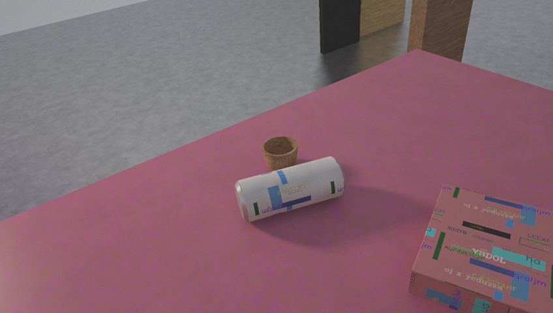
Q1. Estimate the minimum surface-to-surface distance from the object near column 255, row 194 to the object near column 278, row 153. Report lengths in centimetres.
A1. 3.2

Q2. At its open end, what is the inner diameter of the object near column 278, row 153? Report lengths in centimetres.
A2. 4.6

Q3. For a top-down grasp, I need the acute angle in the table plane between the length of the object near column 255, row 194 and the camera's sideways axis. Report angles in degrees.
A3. 18

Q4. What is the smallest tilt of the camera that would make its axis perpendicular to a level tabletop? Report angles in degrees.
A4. 54

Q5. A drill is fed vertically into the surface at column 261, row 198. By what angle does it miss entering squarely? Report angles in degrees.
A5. 54

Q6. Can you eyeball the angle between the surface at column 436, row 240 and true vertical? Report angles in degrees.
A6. 90

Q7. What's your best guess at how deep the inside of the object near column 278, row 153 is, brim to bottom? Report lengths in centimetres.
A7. 3.4

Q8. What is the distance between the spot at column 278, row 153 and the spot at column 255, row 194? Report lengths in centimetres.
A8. 14.1

